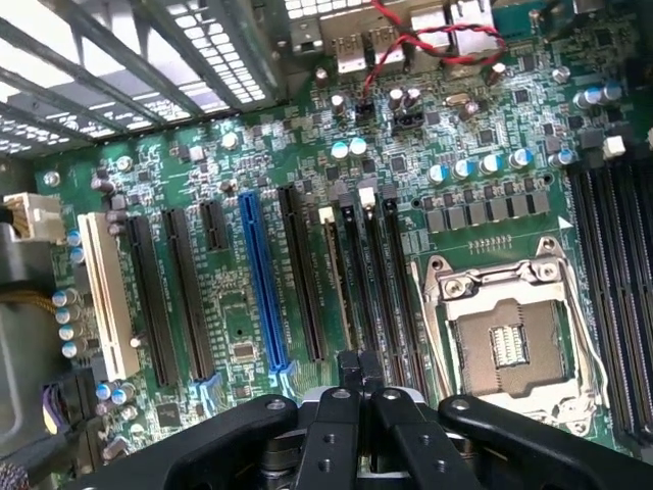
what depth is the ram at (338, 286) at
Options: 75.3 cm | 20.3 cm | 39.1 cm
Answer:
20.3 cm
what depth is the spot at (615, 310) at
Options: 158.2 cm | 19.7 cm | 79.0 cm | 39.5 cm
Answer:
19.7 cm
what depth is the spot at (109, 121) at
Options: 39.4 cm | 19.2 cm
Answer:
19.2 cm
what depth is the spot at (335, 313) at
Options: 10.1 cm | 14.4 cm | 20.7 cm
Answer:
20.7 cm
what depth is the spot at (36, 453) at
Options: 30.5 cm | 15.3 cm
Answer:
15.3 cm
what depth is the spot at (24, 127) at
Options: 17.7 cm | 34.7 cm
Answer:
17.7 cm
